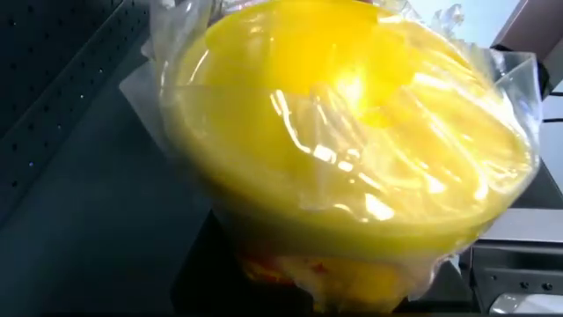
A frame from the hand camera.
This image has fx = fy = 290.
How long would a straight line from the spot at pixel [131, 290] to the spot at pixel [56, 242] be?
a: 3.2 inches b: 1.8 inches c: 1.0 inches d: 5.5 inches
Answer: a
How far is the spot at pixel [71, 36] beyond the spot at pixel [131, 290] as seen from the camera?
a: 5.7 inches b: 3.6 inches c: 1.5 inches d: 2.3 inches
Answer: b
From the camera's point of view, is the spot at pixel [56, 242] more than 17 inches away?
a: No b: Yes
Answer: a
Is the spot at pixel [31, 219] out past 20 inches from the camera?
a: Yes b: No
Answer: b
Depth reading at the spot at pixel [69, 220]?
a: 9.9 inches b: 5.4 inches
Answer: a
distance camera the spot at pixel [164, 243]
a: 9.5 inches b: 17.4 inches c: 5.2 inches d: 2.9 inches
Answer: a
